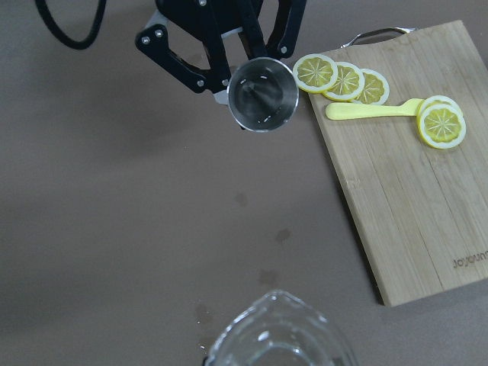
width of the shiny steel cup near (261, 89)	2 inches
